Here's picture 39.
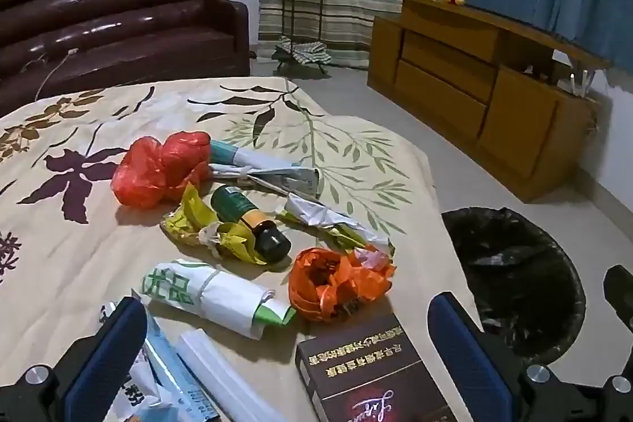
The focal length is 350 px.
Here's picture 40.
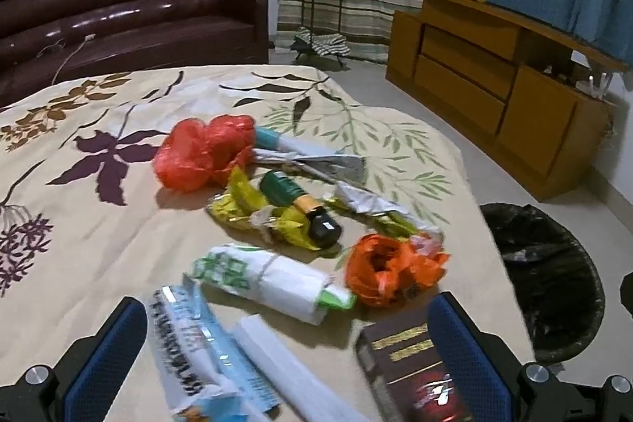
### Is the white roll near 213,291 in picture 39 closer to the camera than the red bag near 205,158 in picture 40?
Yes

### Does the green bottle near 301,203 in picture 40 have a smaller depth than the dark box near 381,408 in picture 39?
No

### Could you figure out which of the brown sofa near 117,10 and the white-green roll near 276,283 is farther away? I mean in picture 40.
The brown sofa

